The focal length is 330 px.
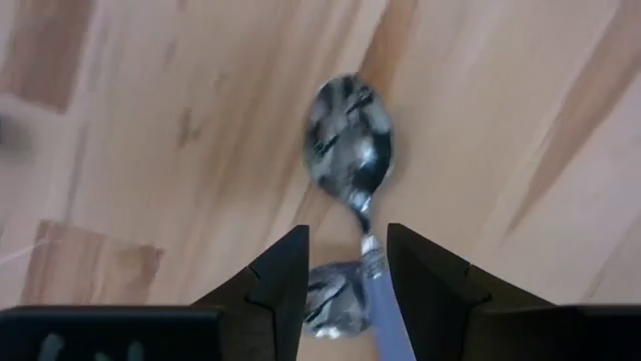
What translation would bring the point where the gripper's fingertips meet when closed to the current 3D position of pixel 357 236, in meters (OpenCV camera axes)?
(0.005, 0.004, 0.033)

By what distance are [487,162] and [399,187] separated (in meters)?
0.043

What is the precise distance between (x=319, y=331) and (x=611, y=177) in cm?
16.3

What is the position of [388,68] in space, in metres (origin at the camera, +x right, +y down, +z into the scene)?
(0.025, -0.044, 0.124)

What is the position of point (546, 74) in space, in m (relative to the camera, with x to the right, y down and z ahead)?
(0.096, -0.047, 0.138)

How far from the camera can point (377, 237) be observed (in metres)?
0.143

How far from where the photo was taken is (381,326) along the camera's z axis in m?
0.140

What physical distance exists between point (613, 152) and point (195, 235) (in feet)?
0.652

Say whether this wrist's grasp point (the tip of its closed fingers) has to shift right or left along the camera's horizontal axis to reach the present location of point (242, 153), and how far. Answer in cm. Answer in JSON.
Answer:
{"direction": "left", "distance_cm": 4.0}

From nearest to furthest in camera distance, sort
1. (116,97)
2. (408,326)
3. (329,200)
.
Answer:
1. (408,326)
2. (116,97)
3. (329,200)

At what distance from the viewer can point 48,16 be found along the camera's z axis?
0.099 metres

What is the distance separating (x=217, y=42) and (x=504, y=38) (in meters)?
0.112

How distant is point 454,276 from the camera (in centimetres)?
6.9

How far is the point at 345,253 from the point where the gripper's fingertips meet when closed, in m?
0.036

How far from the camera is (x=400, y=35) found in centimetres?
12.2

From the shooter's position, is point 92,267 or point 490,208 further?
point 490,208

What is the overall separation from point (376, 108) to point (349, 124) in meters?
0.012

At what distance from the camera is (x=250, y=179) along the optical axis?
0.415ft

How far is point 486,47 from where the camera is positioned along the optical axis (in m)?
0.130

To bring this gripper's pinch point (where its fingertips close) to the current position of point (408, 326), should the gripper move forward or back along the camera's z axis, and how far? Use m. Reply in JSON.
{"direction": "back", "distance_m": 0.021}

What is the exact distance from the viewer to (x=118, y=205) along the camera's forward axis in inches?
4.70

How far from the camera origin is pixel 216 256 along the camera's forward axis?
133 millimetres

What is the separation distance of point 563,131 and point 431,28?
82 millimetres

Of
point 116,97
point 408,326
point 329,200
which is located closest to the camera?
point 408,326

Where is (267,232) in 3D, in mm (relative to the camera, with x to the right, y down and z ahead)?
(-23, 20, 134)
